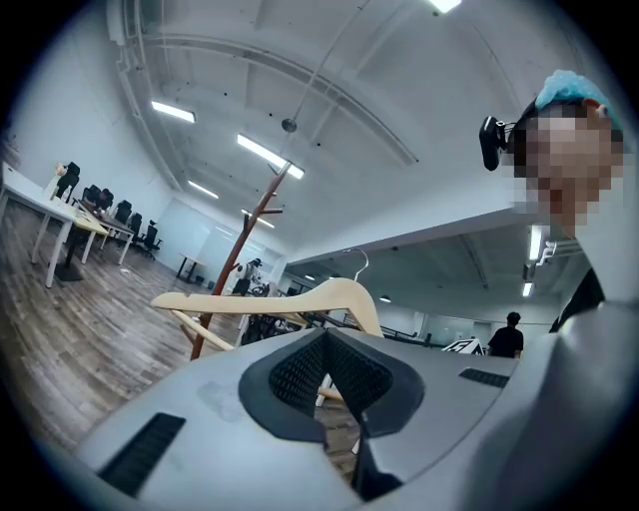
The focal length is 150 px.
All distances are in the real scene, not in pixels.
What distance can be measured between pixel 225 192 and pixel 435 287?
9.229 meters

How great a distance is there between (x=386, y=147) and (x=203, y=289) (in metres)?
5.555

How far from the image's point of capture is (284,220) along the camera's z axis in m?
5.900

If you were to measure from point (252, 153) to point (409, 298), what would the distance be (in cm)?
773.0

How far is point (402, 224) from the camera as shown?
5.327ft

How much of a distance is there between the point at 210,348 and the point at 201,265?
4.006 meters

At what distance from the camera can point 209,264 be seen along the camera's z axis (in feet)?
14.820

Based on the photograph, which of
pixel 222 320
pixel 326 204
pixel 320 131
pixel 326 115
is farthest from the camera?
pixel 326 204

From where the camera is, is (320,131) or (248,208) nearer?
(320,131)

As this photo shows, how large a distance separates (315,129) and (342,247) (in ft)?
7.011

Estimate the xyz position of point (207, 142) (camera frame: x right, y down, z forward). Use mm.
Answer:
(-3151, -3124, 2973)

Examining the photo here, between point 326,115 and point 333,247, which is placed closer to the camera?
point 326,115

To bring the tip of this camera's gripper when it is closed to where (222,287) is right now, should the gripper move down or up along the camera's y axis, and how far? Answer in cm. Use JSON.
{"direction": "down", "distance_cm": 7.2}

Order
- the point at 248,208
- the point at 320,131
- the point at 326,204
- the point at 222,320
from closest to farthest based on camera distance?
the point at 320,131 < the point at 222,320 < the point at 326,204 < the point at 248,208

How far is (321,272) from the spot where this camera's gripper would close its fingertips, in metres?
6.086

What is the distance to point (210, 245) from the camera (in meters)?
4.698

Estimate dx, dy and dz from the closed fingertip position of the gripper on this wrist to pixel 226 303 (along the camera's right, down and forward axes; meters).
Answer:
(-0.116, 0.002, 0.040)

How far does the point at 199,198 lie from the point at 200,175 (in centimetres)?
90.6

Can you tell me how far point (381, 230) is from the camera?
1938 millimetres

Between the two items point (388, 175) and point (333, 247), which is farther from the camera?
point (333, 247)

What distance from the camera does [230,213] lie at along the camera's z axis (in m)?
5.300

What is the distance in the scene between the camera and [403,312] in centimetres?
641.8

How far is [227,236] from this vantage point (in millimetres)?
5085

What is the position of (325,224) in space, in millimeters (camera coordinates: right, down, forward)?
(127, -868, 4143)

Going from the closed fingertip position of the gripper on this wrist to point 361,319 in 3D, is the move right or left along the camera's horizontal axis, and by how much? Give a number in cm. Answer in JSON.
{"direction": "right", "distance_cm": 5.1}

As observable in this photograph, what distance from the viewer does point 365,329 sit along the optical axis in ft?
0.668

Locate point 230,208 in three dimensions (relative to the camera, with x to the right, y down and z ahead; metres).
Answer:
(-3.629, -1.874, 5.322)
